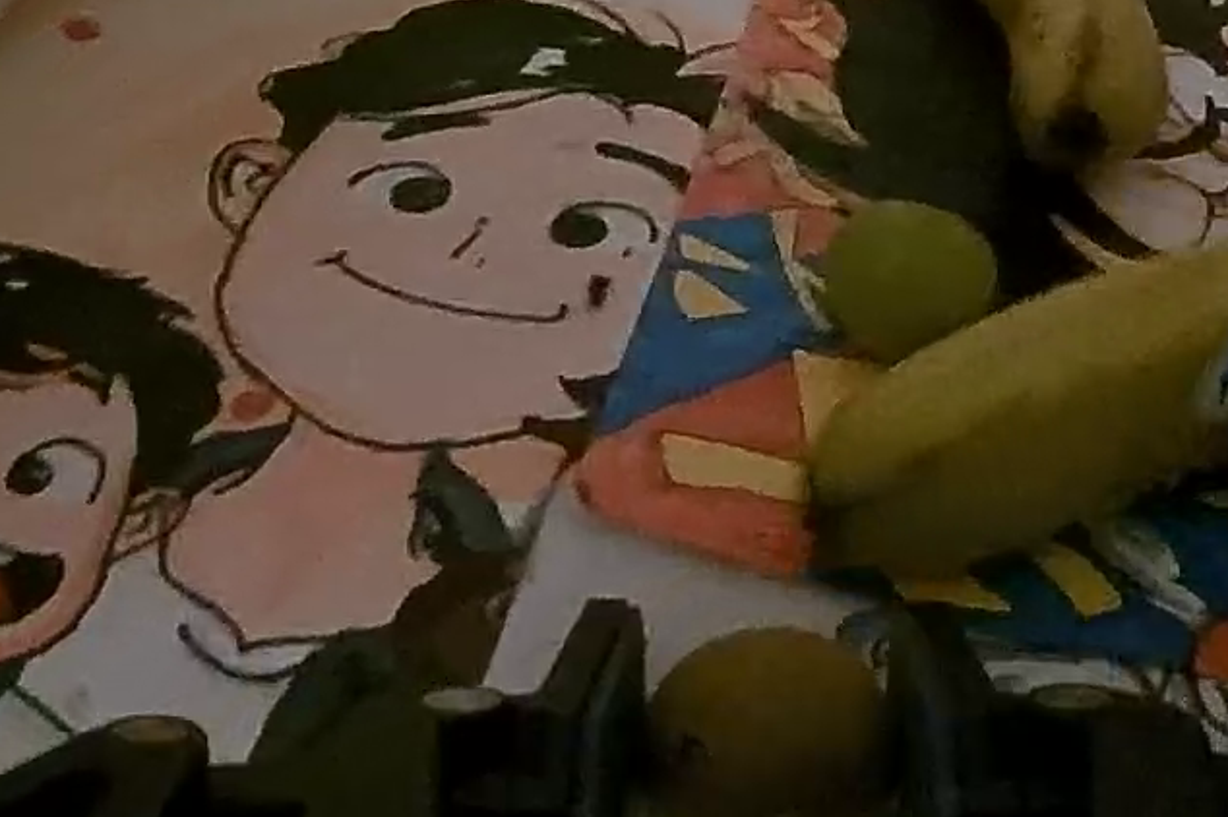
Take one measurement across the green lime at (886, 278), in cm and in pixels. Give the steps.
Actual size ≈ 2.6 cm
Endpoints: (823, 311), (979, 232)
Size in the image = √((979 − 823)² + (311 − 232)²) = 175 px
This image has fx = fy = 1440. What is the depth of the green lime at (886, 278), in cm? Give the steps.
Distance from the camera = focal length × actual size / size in the image = 1440 × 2.6 / 175 = 21.4 cm
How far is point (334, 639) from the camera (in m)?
0.17
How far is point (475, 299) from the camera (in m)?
0.21
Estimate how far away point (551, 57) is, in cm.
26.6
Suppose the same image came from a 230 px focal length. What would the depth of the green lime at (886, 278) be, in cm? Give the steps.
Distance from the camera = focal length × actual size / size in the image = 230 × 2.6 / 175 = 3.4 cm
